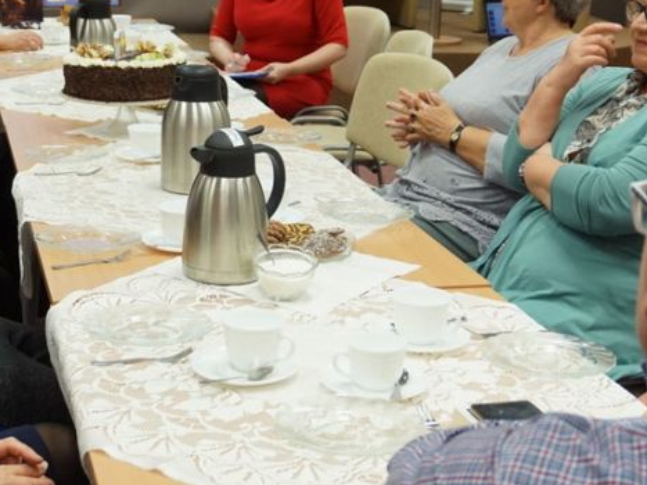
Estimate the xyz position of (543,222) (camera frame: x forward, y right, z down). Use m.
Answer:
(2.47, 0.46, -0.04)

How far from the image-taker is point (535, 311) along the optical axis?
2358mm

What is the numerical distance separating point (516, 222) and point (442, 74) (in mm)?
962

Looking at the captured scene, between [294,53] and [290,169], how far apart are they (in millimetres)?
2017

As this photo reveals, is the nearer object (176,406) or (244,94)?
(176,406)

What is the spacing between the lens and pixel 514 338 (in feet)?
5.76

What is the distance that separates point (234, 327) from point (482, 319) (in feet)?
1.50

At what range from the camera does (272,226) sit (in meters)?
2.18

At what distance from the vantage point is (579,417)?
1.05m

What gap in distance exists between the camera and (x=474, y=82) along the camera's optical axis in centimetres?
301

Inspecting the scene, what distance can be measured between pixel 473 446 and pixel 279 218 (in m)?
1.37

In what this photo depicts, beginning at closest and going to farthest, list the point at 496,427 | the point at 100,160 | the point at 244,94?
1. the point at 496,427
2. the point at 100,160
3. the point at 244,94

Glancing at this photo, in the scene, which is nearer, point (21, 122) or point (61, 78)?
point (21, 122)

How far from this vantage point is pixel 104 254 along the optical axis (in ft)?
6.84

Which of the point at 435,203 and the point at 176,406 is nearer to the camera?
the point at 176,406

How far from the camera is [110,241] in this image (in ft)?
7.06

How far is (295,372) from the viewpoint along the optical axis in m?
1.61

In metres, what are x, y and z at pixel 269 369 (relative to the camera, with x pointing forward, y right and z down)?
(1.60, -0.07, 0.17)

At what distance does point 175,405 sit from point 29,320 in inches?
50.5

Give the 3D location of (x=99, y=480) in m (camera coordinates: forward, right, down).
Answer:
(1.33, -0.26, 0.27)

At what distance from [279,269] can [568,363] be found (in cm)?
49

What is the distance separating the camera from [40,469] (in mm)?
1655

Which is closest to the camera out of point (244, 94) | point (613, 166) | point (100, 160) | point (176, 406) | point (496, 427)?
point (496, 427)
